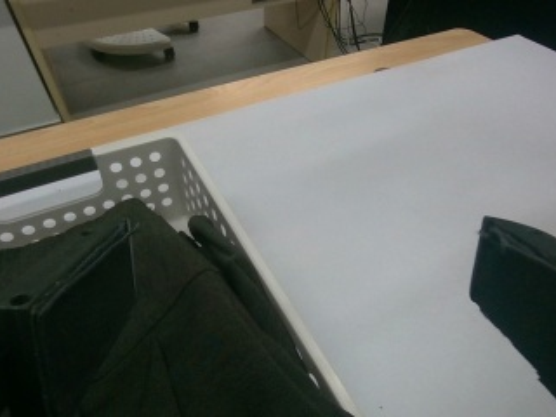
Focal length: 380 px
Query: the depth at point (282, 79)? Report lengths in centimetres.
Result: About 55.5 cm.
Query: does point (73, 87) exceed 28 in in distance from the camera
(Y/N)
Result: Y.
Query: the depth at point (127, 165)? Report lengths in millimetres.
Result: About 283 mm.
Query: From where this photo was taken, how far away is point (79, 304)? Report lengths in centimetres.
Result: About 6.7 cm.
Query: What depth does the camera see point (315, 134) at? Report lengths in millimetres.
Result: About 431 mm.
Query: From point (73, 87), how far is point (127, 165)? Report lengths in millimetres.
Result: About 1699 mm.
